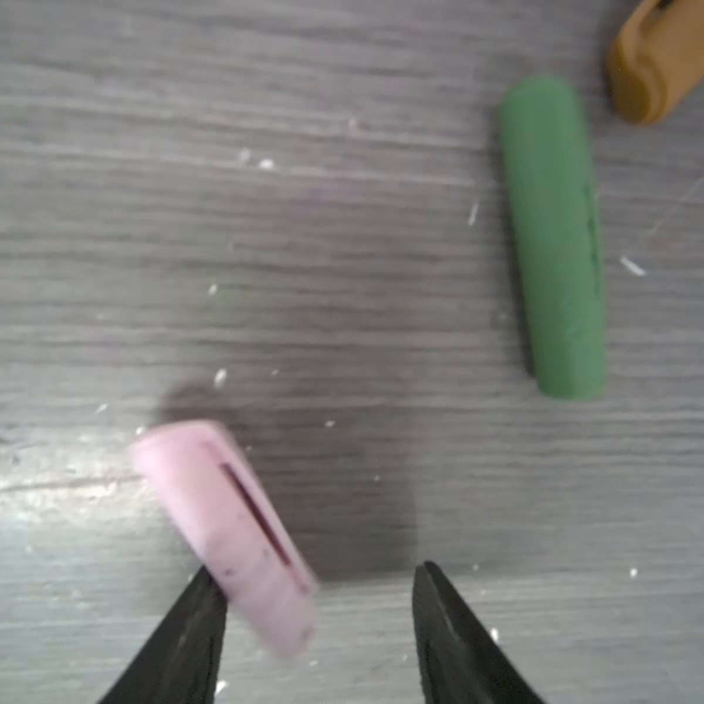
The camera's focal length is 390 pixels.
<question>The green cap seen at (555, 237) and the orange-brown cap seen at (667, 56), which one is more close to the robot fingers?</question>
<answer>The green cap</answer>
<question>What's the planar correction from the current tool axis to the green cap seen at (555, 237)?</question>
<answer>Right 4.3 cm; up 7.3 cm</answer>
